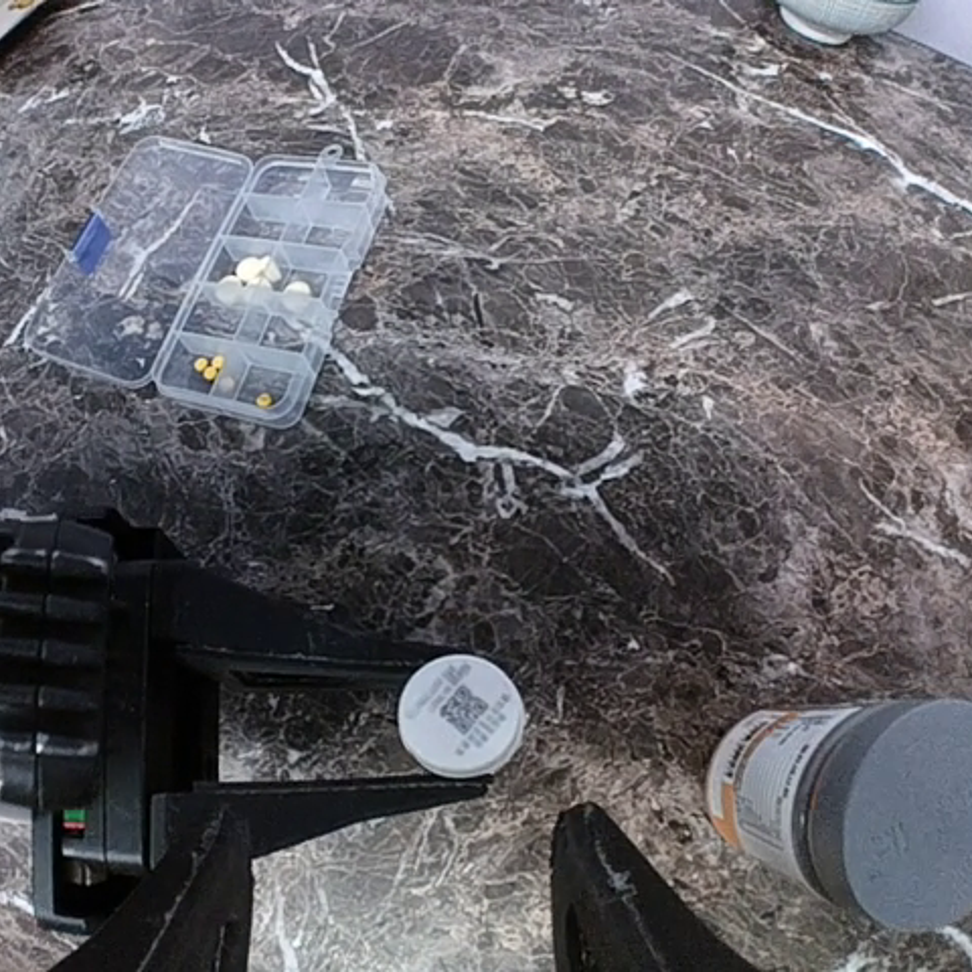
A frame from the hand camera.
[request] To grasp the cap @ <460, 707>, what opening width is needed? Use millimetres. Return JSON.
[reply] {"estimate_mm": 26}
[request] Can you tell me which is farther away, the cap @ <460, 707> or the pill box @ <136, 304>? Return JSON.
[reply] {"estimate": "pill box"}
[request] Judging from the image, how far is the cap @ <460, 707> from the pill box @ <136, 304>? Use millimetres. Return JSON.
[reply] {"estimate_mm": 255}
